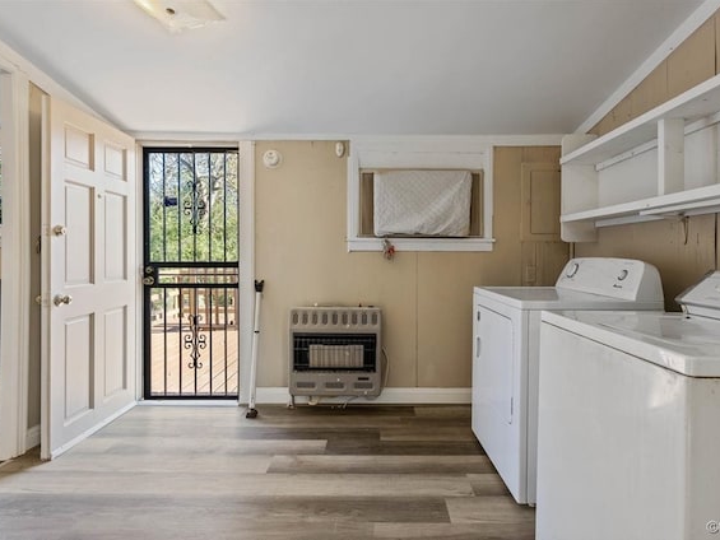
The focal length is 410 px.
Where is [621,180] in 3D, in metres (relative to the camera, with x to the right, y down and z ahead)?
(1.47, -0.51, 2.23)

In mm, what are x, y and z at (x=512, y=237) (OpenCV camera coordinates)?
(1111, -235, 2911)

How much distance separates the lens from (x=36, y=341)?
2327mm

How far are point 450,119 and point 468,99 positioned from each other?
21 centimetres

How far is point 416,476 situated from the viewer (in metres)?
2.00

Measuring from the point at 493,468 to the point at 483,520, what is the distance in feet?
1.44

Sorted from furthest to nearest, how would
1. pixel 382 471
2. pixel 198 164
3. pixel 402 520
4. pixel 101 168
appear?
pixel 198 164
pixel 101 168
pixel 382 471
pixel 402 520

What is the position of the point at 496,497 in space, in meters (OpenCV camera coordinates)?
(0.62, 1.03, 1.82)

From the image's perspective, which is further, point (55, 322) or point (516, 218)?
point (516, 218)

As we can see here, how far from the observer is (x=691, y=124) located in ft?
5.55

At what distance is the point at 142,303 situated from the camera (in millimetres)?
3077

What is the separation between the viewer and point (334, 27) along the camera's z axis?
1.98 metres

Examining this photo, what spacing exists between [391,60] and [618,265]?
5.15 feet

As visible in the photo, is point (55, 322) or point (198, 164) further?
point (198, 164)

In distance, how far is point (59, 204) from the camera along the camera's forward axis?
224 cm

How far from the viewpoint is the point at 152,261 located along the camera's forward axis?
3098mm

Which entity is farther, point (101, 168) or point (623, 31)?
point (101, 168)

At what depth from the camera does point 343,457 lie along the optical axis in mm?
2202

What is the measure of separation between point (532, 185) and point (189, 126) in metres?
2.43

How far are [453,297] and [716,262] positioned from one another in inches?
60.7

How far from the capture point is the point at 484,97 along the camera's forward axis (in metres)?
2.46

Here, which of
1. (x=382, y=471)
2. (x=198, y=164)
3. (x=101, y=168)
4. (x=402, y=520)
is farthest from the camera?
(x=198, y=164)

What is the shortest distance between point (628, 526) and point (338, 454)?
1.58 meters
